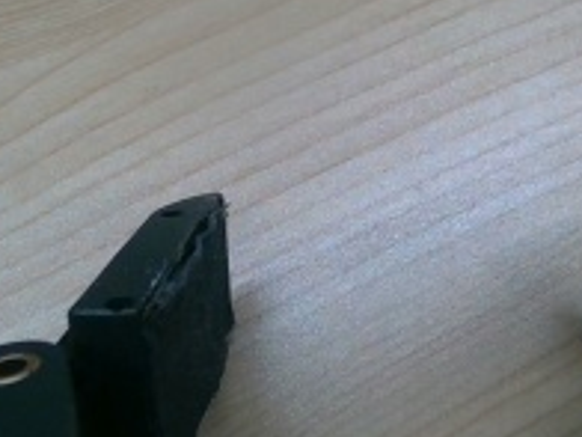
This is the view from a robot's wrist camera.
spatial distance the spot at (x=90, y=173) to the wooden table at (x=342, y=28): 2.4 inches
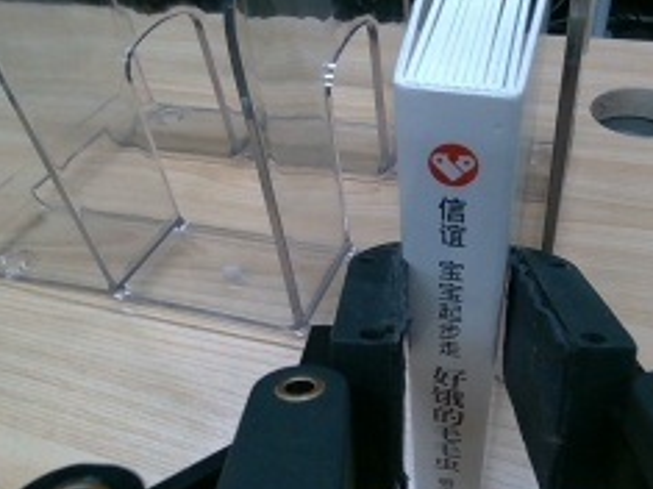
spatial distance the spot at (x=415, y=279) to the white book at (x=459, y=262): 0.3 inches
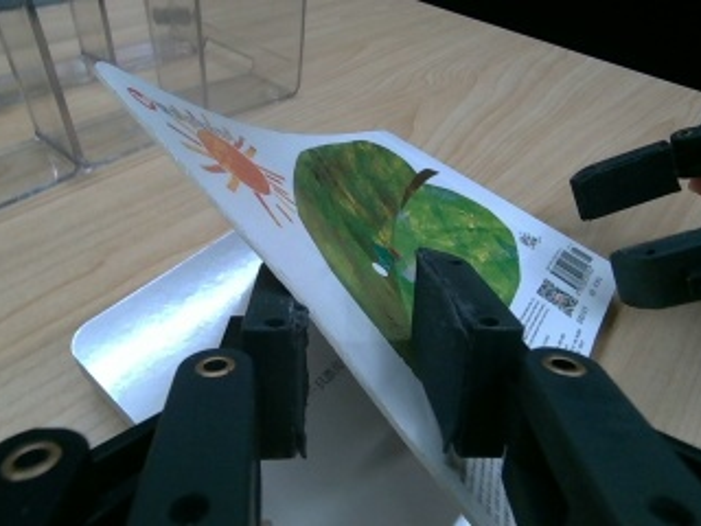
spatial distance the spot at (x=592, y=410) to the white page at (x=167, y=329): 5.7 inches
